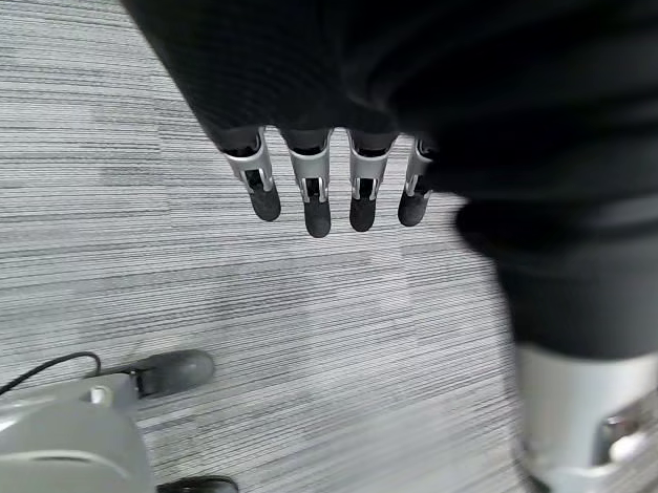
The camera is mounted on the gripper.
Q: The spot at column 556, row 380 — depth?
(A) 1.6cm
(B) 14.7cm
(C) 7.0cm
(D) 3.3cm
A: (C)
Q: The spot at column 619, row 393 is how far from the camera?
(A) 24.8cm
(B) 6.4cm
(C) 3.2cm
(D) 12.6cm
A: (B)
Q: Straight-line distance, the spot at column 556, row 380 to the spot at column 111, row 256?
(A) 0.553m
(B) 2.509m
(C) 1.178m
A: (A)
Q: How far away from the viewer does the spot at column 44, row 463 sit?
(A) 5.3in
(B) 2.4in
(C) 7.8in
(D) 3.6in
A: (A)
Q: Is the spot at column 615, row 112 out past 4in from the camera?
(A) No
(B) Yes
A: (A)
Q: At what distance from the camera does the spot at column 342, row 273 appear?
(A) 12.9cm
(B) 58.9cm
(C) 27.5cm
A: (B)
